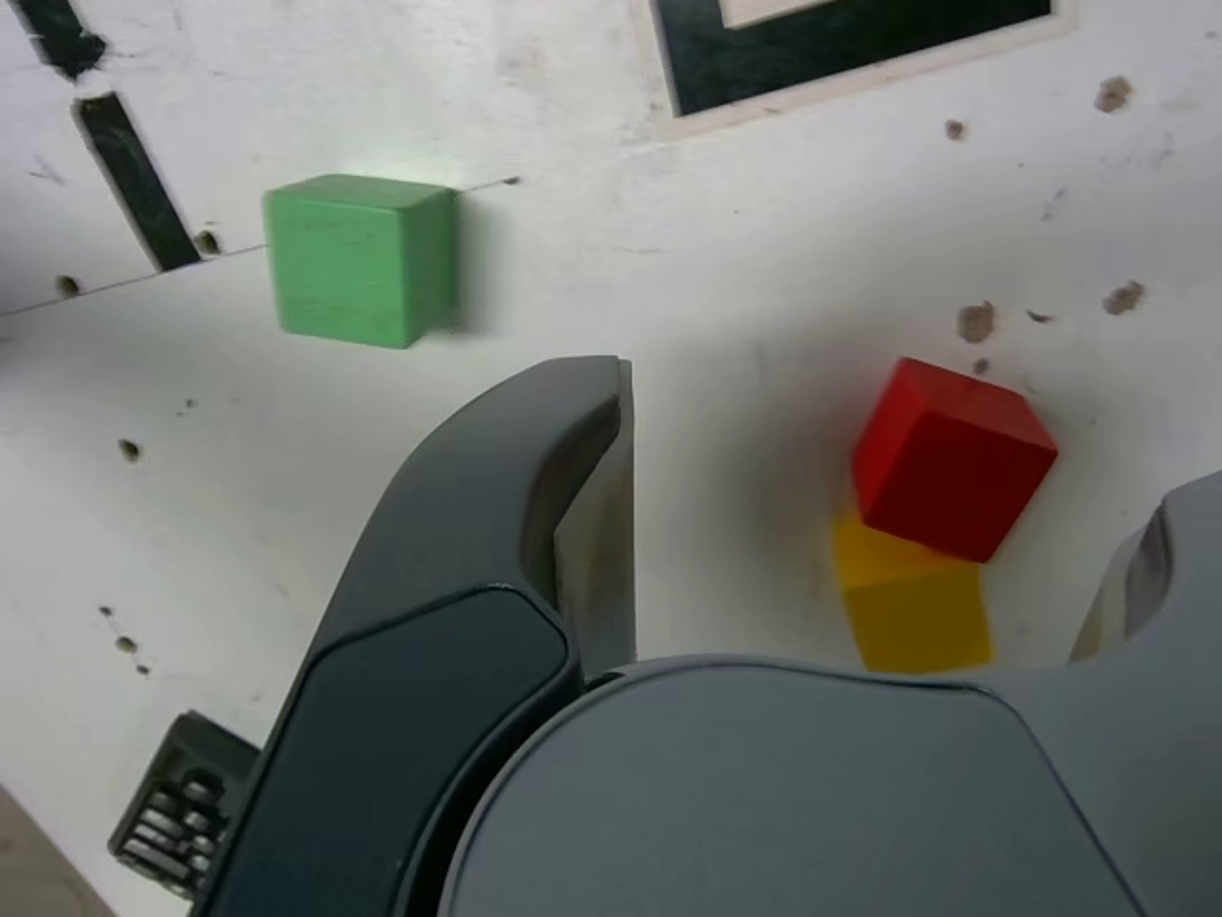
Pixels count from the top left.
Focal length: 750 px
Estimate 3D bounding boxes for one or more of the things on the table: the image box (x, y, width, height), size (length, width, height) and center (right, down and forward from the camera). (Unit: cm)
green cube: [265, 174, 191, 174], [4.2, 4.0, 4.1], [-7.0, -6.2, 22.2] cm

